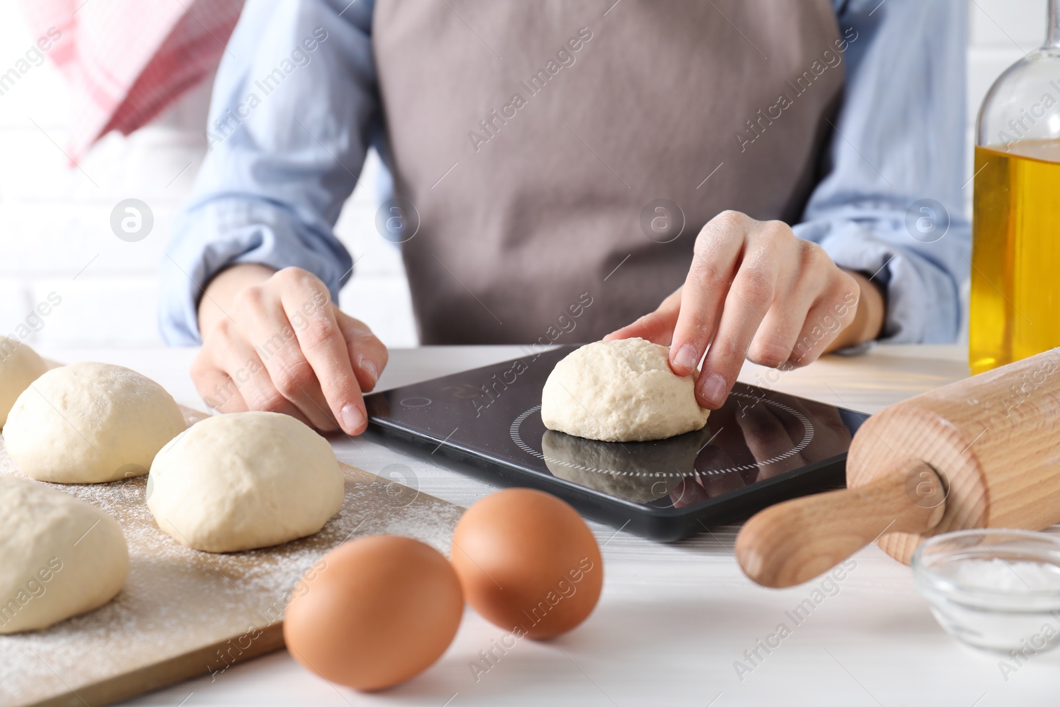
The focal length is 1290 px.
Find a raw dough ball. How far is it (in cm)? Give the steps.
Location: (245, 482)
Edges: (148, 493), (340, 472)
Span in the image = √((340 − 148)² + (493 − 472)²) = 193 px
True span ≈ 7.4 cm
Distance from the camera = focal length × true span / span in the image = 1290 × 7.4 / 193 = 49.5 cm
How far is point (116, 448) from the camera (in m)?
0.546
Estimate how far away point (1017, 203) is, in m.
0.618
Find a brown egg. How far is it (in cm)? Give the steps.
Location: (374, 611)
Edges: (287, 646), (459, 580)
Span in the image = √((459 − 287)² + (646 − 580)²) = 184 px
True span ≈ 5.6 cm
Distance from the camera = focal length × true span / span in the image = 1290 × 5.6 / 184 = 39.3 cm
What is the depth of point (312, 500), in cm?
48.7
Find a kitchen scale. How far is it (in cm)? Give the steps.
Location: (623, 473)
Edges: (369, 418), (844, 473)
Span in the image = √((844 − 369)² + (473 − 418)²) = 478 px
True span ≈ 20.0 cm
Distance from the camera = focal length × true span / span in the image = 1290 × 20.0 / 478 = 54.0 cm
